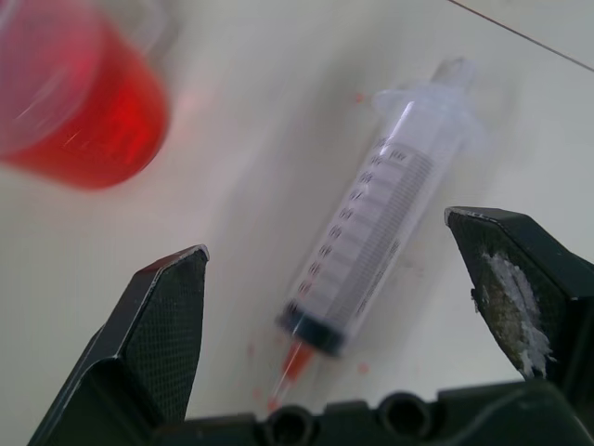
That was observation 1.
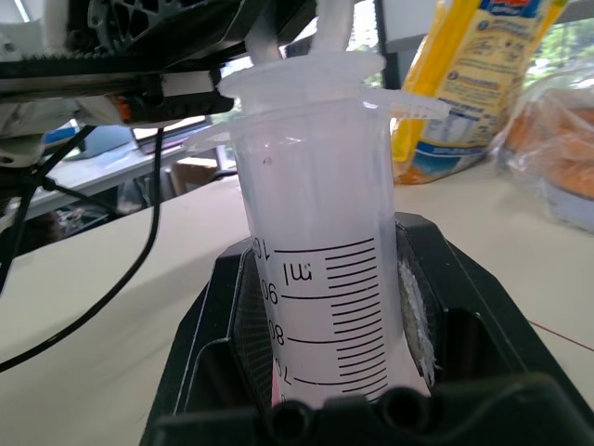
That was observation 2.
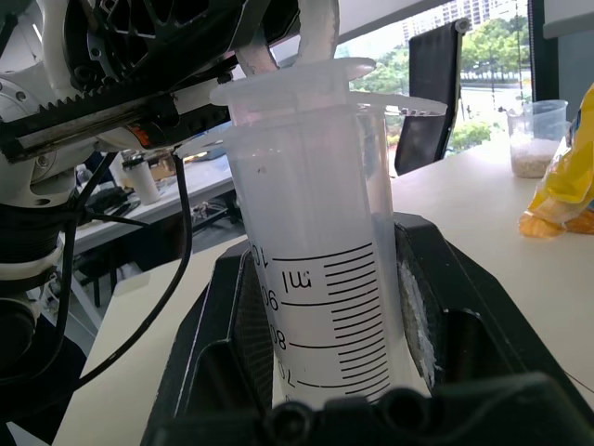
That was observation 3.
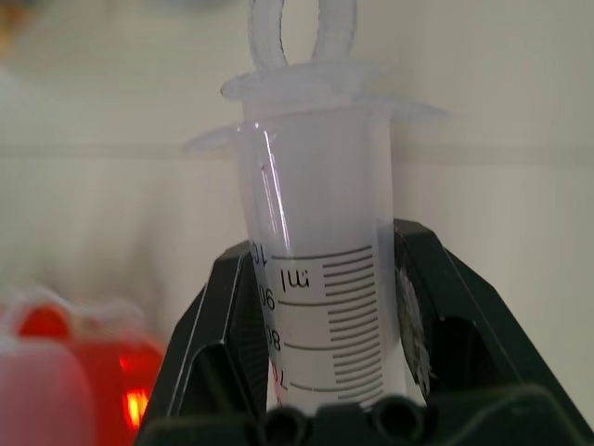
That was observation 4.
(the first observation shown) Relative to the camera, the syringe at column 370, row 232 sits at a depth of 15.3 centimeters.
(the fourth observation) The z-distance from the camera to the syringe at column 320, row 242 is 7.7 centimeters.
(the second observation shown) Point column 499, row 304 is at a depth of 6.1 centimeters.
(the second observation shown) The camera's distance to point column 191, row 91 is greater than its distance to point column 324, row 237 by 4.2 centimeters.
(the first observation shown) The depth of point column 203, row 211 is 18.5 centimeters.
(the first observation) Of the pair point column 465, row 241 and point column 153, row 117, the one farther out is point column 153, row 117.
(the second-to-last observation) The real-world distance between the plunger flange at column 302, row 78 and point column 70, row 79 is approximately 9.8 centimeters.
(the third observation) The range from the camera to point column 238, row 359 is 6.2 centimeters.
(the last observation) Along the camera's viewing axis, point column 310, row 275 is 7.8 centimeters out.
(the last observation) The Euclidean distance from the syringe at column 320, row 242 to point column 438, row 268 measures 2.3 centimeters.
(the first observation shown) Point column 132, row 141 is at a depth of 18.0 centimeters.
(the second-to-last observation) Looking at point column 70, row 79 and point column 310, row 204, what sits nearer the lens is point column 310, row 204.
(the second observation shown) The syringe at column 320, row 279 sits 7.9 centimeters from the camera.
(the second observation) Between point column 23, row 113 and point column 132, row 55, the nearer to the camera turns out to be point column 132, row 55.
